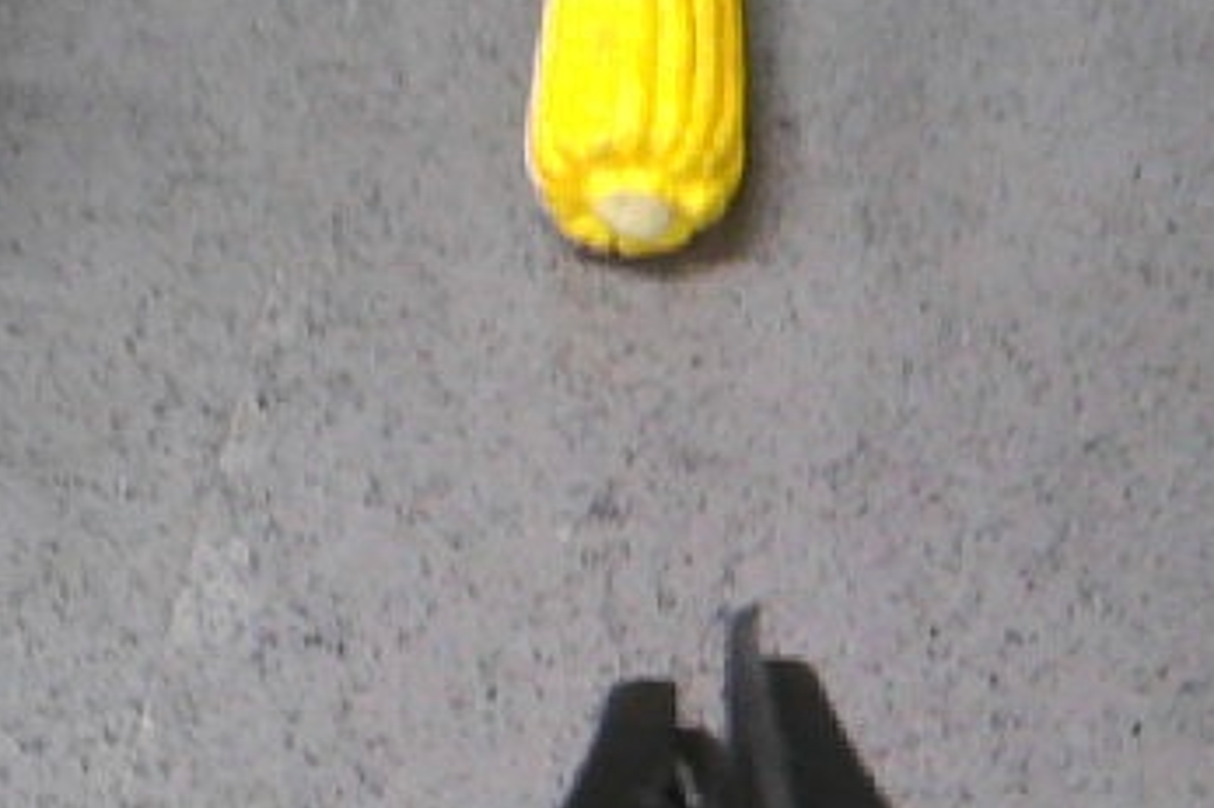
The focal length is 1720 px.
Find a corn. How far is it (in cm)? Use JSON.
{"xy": [638, 57], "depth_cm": 39.8}
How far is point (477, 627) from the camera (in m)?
0.34
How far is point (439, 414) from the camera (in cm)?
38.0
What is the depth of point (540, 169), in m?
0.39
